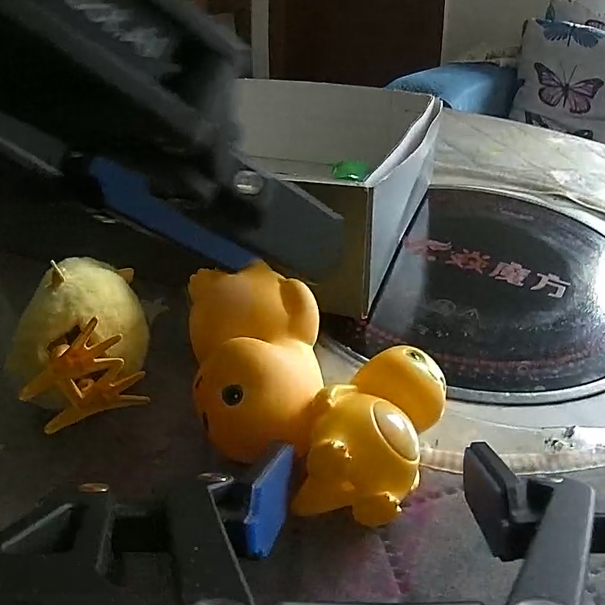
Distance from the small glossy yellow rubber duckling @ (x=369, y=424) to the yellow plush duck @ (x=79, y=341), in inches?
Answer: About 4.4 in.
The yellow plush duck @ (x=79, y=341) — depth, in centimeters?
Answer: About 18.0 cm.
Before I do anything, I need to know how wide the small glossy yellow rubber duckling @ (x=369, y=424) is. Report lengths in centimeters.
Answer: About 3.3 cm.
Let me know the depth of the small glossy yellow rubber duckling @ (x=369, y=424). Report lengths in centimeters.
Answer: About 15.9 cm.
